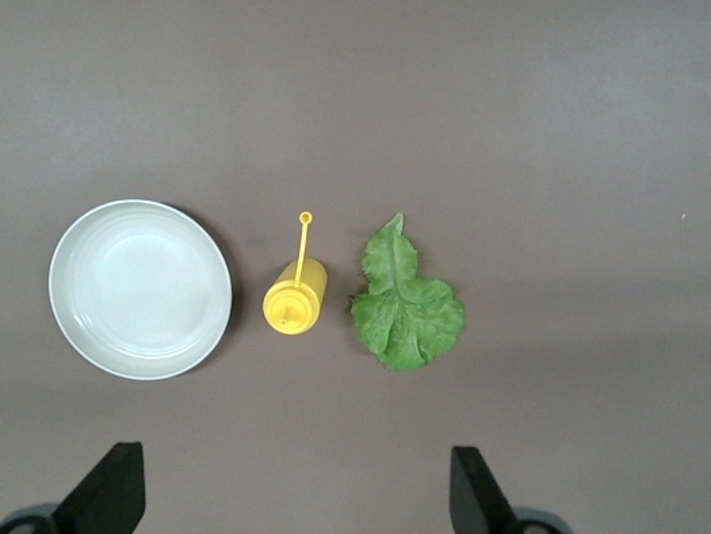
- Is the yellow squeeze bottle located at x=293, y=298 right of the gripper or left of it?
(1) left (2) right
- 1
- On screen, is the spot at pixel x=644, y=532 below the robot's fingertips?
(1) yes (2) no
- 1
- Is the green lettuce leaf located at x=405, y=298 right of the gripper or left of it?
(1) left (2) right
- 2
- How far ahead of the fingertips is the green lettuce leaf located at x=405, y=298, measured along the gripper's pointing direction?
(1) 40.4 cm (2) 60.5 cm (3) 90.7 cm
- 1
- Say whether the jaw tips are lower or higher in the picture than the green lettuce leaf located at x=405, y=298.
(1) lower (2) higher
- 1
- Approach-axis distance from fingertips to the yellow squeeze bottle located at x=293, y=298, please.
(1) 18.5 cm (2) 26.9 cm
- 2
